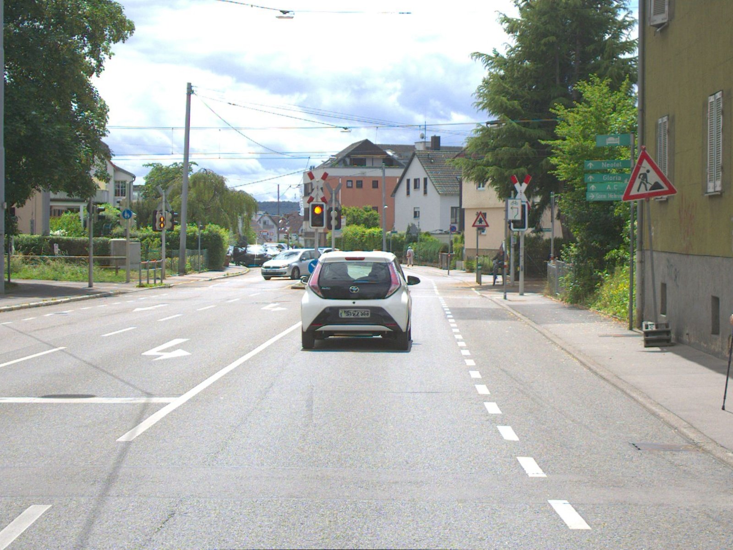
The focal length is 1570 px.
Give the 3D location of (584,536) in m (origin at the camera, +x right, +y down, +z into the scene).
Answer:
(1.18, 1.40, 8.52)

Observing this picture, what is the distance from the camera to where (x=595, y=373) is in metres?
19.9

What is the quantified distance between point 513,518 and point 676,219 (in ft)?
56.2

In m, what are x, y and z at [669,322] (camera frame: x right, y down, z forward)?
(5.04, 0.79, 26.22)

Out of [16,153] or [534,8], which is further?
[534,8]

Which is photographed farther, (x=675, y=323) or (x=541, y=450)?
(x=675, y=323)

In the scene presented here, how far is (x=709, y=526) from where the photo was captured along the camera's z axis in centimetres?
901

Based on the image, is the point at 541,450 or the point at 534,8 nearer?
the point at 541,450

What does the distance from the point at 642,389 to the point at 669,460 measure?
5671 millimetres

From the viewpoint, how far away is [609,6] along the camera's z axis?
69.0 metres

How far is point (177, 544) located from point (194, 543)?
10 centimetres

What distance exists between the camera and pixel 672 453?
12.2m

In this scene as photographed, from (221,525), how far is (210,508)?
0.63 m

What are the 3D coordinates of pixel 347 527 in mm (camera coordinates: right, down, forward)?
(-106, 1379, 8624)

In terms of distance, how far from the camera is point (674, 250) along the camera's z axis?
25618mm

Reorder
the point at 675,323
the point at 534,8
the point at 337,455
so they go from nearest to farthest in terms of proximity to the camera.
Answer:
the point at 337,455 → the point at 675,323 → the point at 534,8

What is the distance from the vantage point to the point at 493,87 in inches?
2667

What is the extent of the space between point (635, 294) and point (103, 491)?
2446cm

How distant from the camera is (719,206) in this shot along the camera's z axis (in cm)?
2184

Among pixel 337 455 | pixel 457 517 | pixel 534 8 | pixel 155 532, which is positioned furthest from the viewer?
pixel 534 8

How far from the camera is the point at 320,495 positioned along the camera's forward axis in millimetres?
9803

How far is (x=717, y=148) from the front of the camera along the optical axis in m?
21.9

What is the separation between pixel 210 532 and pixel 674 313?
18.4 meters
